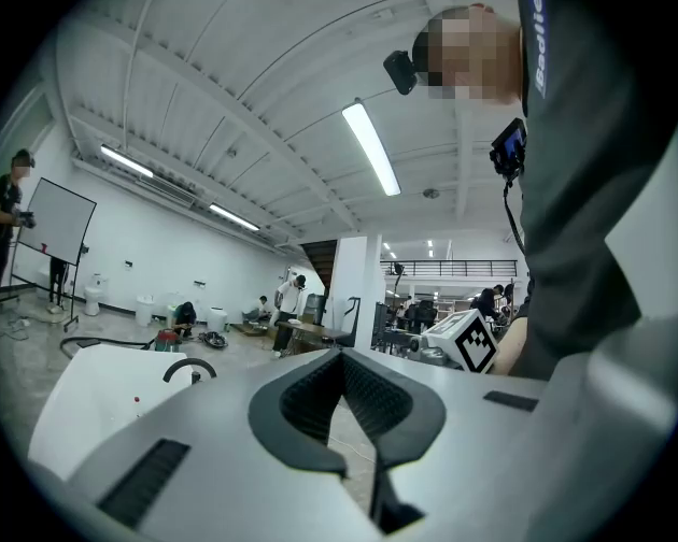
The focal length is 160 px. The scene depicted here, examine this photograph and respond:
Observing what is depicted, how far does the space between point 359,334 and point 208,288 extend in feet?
13.276

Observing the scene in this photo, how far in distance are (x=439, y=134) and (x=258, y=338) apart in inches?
201.05

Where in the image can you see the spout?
(186, 362)

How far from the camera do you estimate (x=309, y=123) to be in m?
1.406

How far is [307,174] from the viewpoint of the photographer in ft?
6.718

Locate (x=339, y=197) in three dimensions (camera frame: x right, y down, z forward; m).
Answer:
(0.009, -1.297, 2.707)

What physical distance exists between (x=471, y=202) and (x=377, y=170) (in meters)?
1.786

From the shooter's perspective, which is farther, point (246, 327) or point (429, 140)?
point (246, 327)

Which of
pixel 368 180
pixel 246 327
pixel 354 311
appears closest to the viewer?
pixel 368 180

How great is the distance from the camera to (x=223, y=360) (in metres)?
2.026

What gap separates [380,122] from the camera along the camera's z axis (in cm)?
129.1

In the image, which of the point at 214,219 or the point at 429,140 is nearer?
the point at 429,140

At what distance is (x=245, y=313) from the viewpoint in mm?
4389

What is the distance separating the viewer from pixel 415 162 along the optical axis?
1.707 m

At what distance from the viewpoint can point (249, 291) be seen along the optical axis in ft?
15.375

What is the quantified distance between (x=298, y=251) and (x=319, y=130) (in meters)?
3.853

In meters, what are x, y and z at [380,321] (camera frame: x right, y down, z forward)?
(0.991, 1.203, 3.733)

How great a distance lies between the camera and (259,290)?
4992 mm
